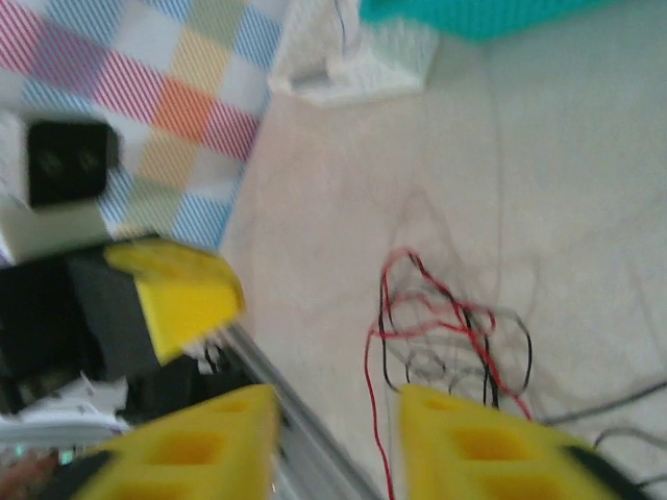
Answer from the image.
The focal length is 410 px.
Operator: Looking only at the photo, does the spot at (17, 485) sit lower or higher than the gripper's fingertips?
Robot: Lower
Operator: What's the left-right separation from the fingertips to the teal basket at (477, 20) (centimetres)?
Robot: Right: 11.1 centimetres
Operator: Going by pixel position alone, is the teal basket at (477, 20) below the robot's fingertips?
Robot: No
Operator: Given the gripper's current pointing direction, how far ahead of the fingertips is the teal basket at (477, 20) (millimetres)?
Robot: About 290 millimetres
